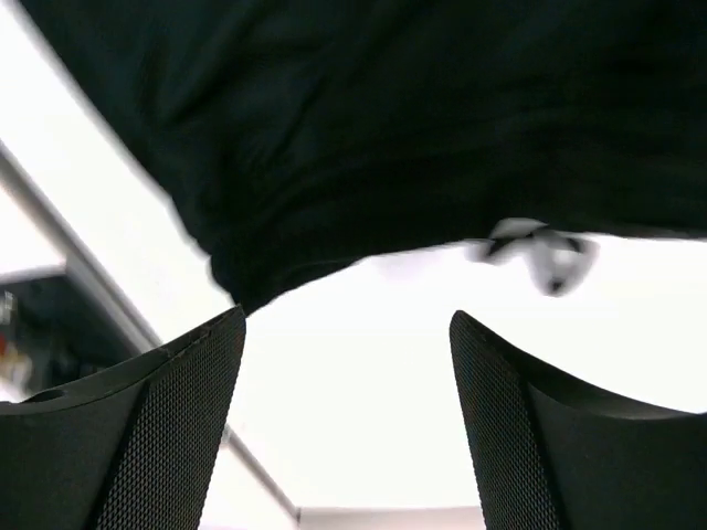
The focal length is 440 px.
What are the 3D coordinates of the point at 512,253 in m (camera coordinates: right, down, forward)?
(0.075, -0.004, 0.219)

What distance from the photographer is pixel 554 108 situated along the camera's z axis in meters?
0.17

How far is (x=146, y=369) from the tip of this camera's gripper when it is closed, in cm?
7.1

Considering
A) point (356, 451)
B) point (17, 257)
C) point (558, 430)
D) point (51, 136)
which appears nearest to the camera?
point (558, 430)

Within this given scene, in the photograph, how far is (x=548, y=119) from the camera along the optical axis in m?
0.17

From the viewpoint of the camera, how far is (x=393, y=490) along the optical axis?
0.42 metres

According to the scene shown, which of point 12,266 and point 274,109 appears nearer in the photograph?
point 274,109

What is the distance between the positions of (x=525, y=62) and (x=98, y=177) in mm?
192

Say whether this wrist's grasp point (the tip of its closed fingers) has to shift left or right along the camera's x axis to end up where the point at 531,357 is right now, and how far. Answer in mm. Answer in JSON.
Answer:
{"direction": "right", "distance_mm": 45}

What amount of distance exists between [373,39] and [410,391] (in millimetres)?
229

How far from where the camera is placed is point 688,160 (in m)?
0.17

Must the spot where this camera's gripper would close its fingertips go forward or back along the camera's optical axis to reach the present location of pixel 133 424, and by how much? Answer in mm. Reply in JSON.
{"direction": "back", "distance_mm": 71}

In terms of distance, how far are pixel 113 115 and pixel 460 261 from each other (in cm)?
17.3

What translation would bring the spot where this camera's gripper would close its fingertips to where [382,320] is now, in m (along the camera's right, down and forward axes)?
(0.017, 0.016, 0.109)

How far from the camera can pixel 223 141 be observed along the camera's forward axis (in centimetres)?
18.6

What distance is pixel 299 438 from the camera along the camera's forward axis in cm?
36.0

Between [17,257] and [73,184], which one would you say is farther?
[17,257]

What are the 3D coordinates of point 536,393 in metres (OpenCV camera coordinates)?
(0.031, 0.024, 0.078)

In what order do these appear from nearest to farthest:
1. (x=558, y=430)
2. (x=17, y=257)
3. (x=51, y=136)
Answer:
1. (x=558, y=430)
2. (x=51, y=136)
3. (x=17, y=257)

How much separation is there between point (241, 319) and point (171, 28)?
0.11 meters

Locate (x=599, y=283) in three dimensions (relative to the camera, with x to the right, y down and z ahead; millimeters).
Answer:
(125, 11, 229)

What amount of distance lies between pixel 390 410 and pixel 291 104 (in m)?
0.23

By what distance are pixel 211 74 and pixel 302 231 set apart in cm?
7.7

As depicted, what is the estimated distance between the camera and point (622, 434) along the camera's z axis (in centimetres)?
5.0

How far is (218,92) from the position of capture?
17.1 cm

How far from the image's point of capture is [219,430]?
0.12 metres
